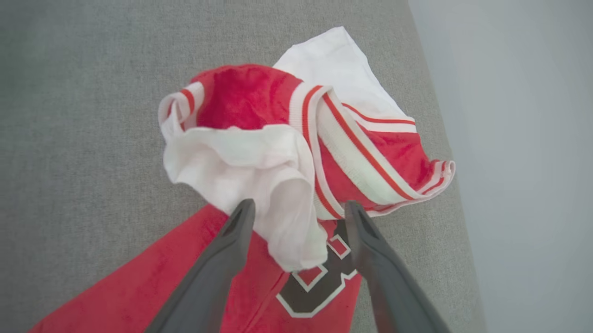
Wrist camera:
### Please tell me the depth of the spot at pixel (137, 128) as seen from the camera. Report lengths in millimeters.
175 mm.

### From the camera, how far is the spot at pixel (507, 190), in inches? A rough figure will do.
11 in.

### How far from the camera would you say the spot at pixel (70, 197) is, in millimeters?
157 mm.

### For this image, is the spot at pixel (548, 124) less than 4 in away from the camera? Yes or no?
No.

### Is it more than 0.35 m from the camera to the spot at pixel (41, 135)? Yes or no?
No.

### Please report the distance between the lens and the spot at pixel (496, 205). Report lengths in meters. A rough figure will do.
0.29 m.

